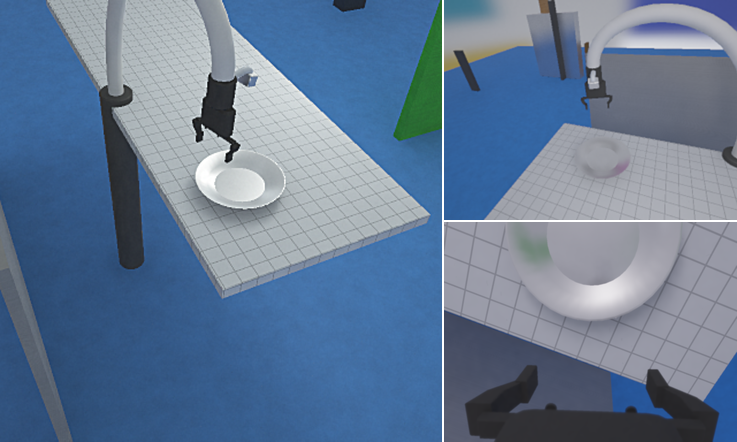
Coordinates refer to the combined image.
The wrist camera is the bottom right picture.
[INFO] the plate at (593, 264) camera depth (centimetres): 26.2
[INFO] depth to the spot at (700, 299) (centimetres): 27.2
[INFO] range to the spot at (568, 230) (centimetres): 25.2
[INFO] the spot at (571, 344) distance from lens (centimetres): 30.4
